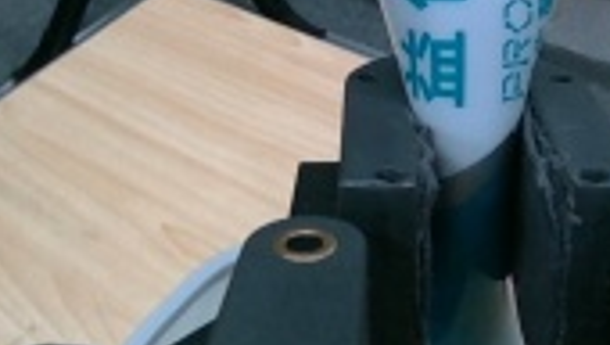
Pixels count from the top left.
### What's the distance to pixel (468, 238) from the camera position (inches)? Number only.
3.7

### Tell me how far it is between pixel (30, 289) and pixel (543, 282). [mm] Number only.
378

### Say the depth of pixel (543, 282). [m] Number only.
0.081

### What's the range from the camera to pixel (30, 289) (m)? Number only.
0.420

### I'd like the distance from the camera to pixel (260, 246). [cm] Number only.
7.3

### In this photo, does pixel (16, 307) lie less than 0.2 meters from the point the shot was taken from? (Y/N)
N.

